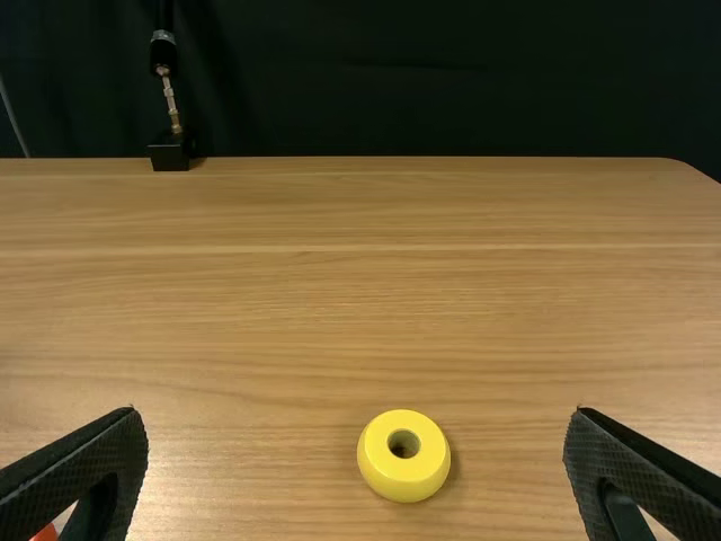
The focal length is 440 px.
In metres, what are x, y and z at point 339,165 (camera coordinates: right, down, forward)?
(-0.018, -0.141, 0.574)

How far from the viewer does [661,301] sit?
13.84 inches

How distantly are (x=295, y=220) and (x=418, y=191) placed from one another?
153 mm

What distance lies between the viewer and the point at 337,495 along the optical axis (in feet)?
0.742

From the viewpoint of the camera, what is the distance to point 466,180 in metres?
0.538

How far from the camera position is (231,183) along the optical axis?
0.532m

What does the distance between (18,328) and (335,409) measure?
0.253 metres

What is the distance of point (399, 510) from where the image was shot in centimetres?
22.0

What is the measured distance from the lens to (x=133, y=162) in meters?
0.585

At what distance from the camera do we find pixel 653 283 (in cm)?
37.1

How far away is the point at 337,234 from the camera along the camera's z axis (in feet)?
1.429

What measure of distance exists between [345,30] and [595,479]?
2.173ft

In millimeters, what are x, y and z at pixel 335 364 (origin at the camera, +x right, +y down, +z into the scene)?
(-12, 63, 299)

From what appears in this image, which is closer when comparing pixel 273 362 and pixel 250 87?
pixel 273 362

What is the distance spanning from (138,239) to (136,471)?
38.1 centimetres

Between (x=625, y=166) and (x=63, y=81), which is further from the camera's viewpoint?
(x=63, y=81)

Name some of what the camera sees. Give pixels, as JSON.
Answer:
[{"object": "yellow ring", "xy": [394, 477]}]
